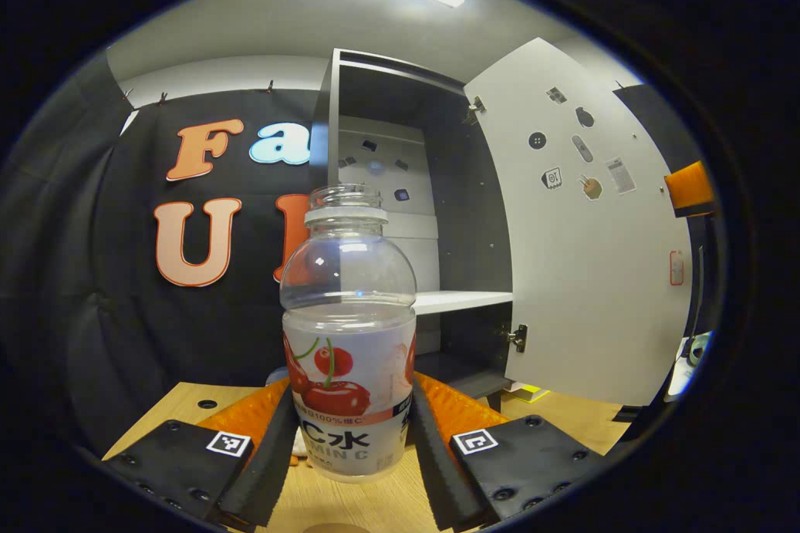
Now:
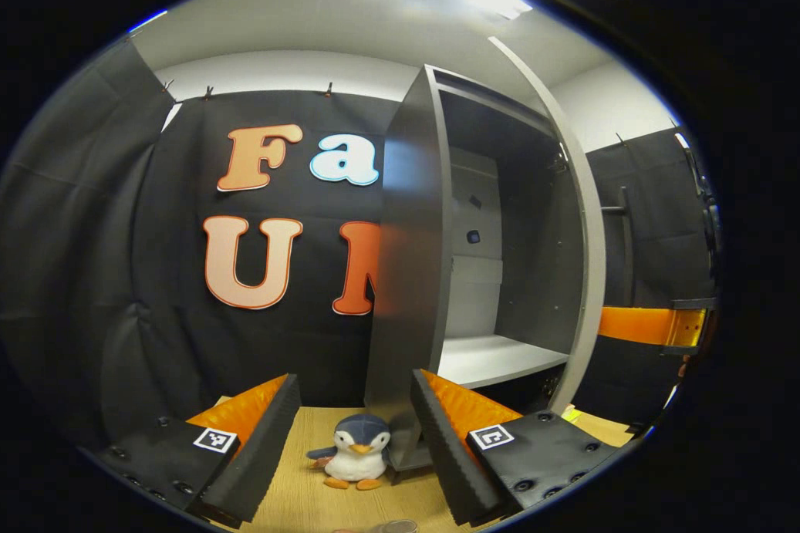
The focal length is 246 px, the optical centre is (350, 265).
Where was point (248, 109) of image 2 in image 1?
[196, 110]
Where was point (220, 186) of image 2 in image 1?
[169, 176]
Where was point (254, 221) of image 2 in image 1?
[198, 204]
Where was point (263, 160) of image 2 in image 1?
[207, 151]
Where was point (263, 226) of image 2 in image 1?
[206, 207]
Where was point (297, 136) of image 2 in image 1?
[238, 129]
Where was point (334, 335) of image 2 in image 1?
[274, 305]
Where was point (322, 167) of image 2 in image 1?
[260, 152]
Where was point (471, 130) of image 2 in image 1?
[387, 101]
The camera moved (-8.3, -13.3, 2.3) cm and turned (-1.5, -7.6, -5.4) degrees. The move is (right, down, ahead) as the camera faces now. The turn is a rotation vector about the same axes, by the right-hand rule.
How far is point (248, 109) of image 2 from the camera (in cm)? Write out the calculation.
Match in image 1: (196, 110)
Lens distortion: too large to triangulate
Estimated depth ≈ 71.9 cm
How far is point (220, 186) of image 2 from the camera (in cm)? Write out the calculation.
Match in image 1: (169, 176)
Lens distortion: too large to triangulate
Estimated depth ≈ 69.1 cm
